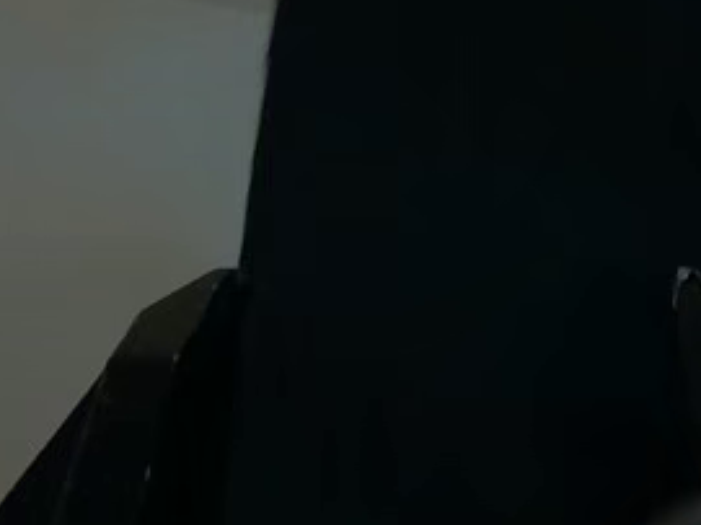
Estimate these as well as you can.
**Question:** Is pixel (89, 448) at less than 43 mm from the camera?
**Answer:** nope

**Question:** Is pixel (102, 523) at less than 200 mm from the camera?
**Answer:** yep

**Question:** Is pixel (203, 16) at less than 1000 mm from the camera?
**Answer:** yep

**Question:** Is pixel (226, 81) at less than 1200 mm from the camera?
**Answer:** yep

